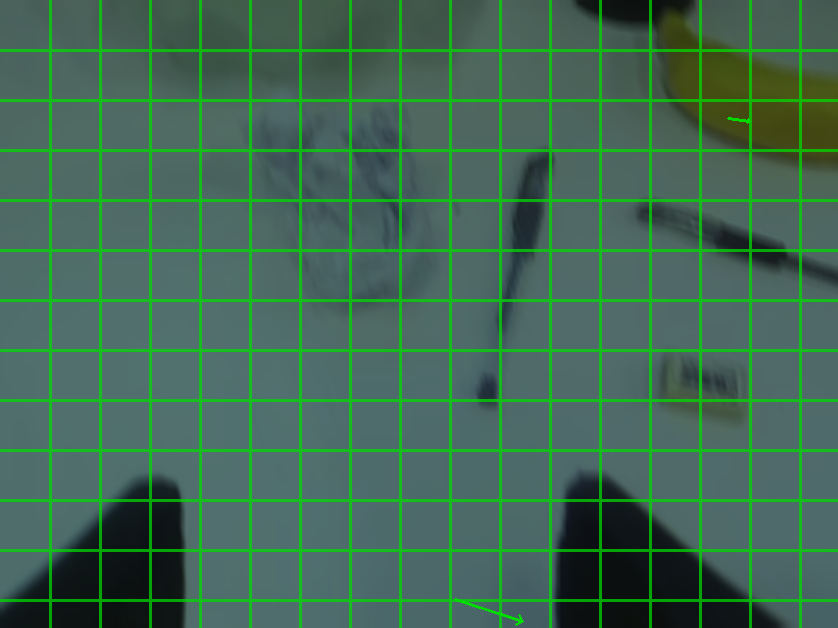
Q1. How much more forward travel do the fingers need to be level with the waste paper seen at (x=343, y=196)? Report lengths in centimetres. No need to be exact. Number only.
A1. 31

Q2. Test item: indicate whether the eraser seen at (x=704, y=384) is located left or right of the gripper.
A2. right

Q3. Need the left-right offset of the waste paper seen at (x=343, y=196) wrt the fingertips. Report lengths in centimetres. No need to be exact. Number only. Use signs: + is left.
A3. 1

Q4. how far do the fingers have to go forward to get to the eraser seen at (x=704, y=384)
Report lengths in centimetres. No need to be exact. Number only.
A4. 26

